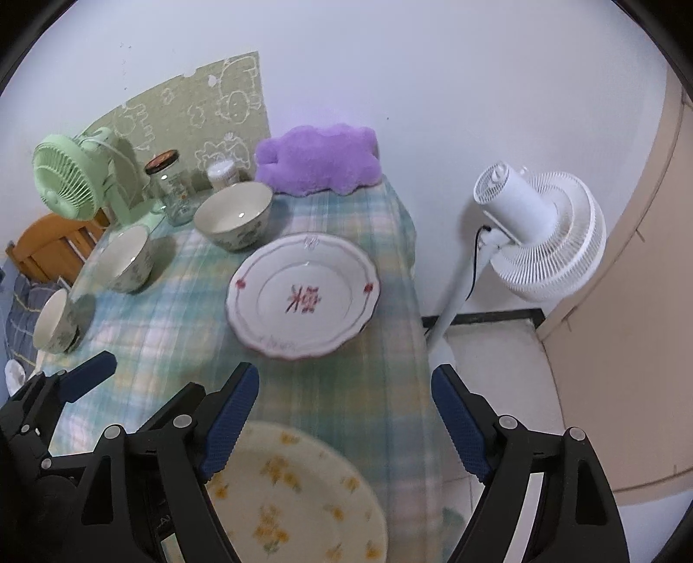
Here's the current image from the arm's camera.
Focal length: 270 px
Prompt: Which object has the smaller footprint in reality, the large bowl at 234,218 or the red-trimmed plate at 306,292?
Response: the large bowl

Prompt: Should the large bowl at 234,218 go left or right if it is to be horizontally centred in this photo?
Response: right

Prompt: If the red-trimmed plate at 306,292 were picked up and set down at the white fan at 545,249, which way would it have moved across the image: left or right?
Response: right

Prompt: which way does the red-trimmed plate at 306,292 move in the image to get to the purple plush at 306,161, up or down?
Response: up

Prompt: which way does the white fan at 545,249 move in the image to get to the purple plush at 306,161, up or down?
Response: up

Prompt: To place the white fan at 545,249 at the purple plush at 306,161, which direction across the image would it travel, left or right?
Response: left

